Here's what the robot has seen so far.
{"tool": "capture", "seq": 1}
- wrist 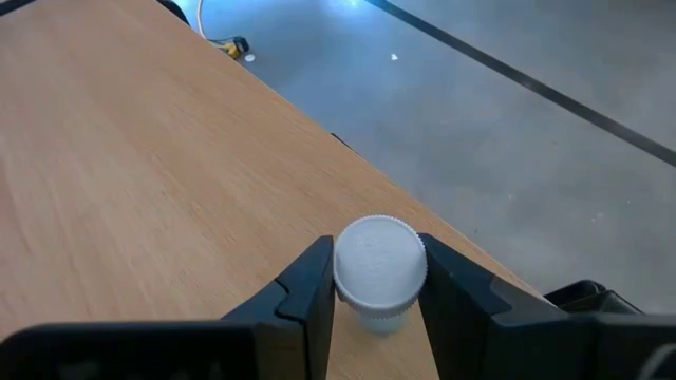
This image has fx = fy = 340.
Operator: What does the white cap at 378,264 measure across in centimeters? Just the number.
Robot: 2.5
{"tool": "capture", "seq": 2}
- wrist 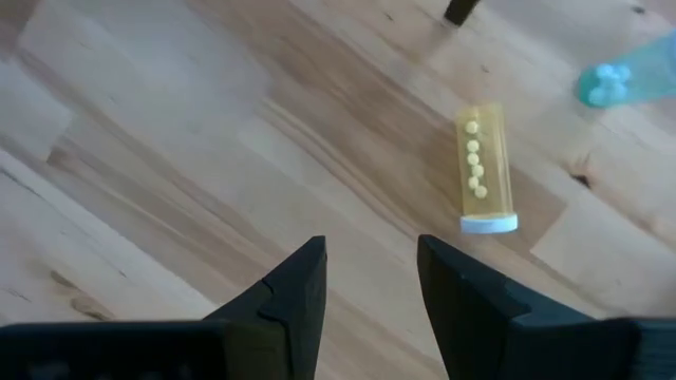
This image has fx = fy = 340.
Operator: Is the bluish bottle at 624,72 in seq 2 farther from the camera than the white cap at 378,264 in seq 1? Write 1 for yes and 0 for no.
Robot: 1
